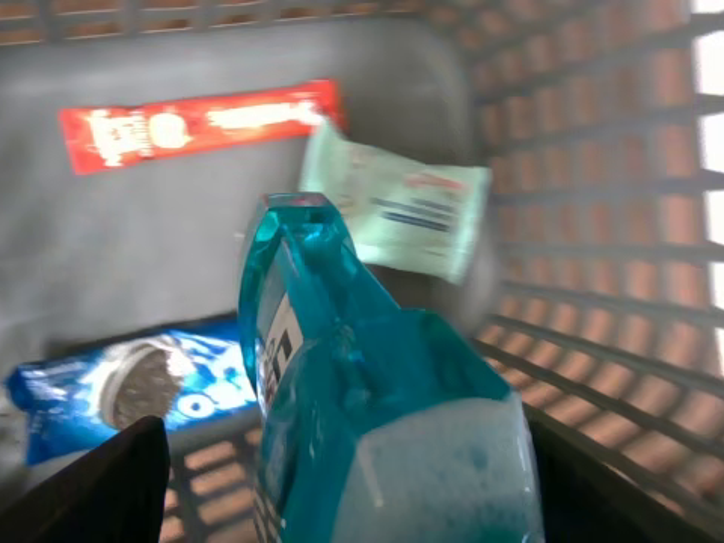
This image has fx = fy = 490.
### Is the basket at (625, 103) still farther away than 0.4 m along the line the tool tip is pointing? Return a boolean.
false

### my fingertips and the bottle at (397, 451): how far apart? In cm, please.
Around 3.7 cm to the bottle at (397, 451).

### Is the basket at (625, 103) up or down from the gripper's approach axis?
Move the gripper up.

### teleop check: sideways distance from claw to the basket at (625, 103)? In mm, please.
Close to 155 mm to the right.

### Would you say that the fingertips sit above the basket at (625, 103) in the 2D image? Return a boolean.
False.

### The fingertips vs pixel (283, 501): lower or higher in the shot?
In the shot, the fingertips appear higher than pixel (283, 501).

